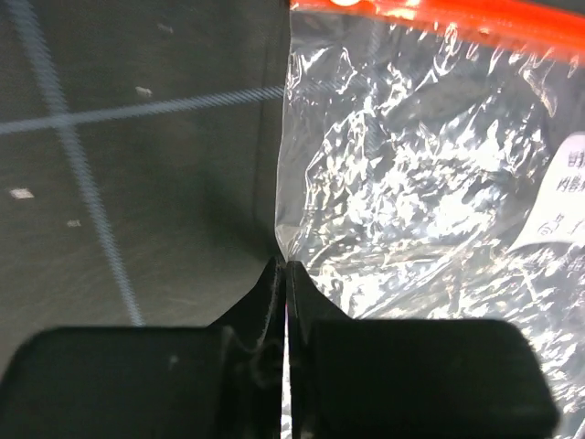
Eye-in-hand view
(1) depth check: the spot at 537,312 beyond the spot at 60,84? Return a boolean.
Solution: true
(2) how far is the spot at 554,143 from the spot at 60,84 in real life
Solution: approximately 20.2 cm
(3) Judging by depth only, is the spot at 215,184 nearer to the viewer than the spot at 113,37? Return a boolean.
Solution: false
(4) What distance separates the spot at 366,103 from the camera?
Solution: approximately 13.5 cm
